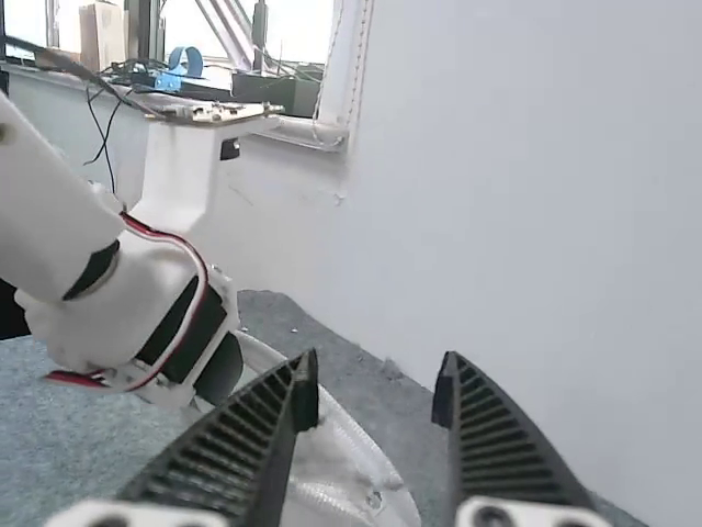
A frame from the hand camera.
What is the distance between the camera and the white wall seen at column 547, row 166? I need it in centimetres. 51.4 centimetres
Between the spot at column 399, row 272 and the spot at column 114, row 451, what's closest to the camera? the spot at column 114, row 451
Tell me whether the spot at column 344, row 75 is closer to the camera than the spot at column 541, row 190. no
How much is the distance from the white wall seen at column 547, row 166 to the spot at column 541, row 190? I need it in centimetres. 2.5 centimetres
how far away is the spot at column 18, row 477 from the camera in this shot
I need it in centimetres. 38.5 centimetres
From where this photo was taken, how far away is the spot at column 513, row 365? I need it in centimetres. 56.9 centimetres
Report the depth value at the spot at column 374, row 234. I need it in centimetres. 67.4 centimetres
